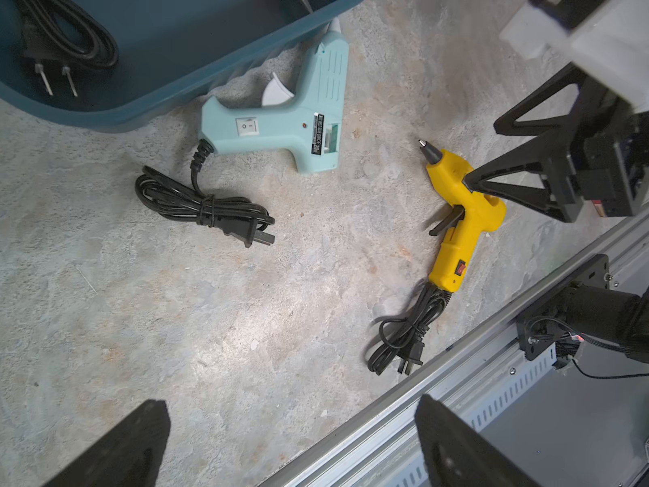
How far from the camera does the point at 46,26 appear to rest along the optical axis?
0.14 m

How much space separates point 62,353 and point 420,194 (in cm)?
33.4

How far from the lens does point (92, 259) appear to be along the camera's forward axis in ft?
0.56

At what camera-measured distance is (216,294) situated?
0.21 metres

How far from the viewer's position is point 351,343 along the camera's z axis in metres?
0.28

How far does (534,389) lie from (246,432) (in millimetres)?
447

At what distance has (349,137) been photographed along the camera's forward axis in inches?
9.97

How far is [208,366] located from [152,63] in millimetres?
215

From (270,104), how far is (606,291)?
490mm

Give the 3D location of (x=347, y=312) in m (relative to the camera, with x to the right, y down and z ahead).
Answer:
(0.022, 0.066, 0.276)

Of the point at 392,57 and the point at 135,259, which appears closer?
the point at 135,259

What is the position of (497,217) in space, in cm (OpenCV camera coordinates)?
(18.6, -2.6, 32.3)

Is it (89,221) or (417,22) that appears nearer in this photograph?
(89,221)

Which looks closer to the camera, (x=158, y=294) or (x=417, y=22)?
(x=158, y=294)

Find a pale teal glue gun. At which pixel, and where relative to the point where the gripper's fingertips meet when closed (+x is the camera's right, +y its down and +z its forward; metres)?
(295,122), offset (-0.012, -0.140, 0.117)

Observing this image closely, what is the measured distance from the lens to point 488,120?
0.33 metres

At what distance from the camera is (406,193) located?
0.29m

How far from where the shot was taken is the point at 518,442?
45.1cm
